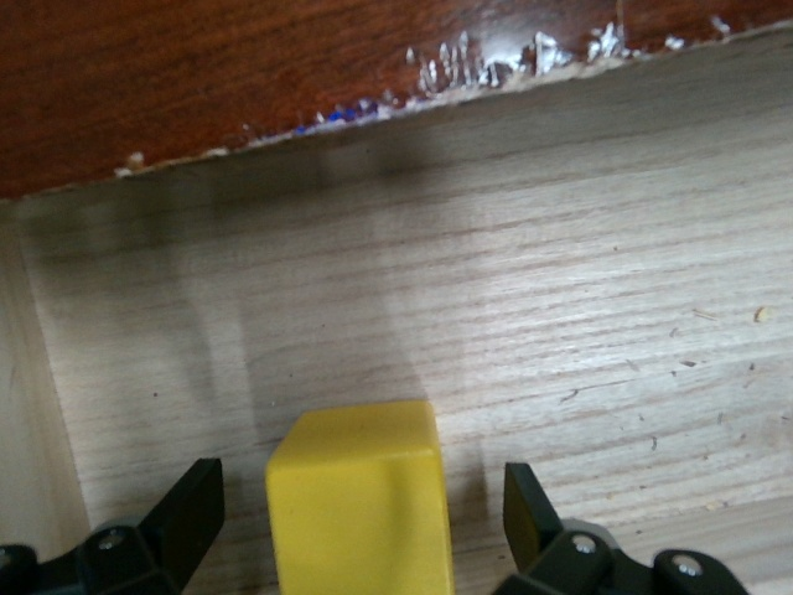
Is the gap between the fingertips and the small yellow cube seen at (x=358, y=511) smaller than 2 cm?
no
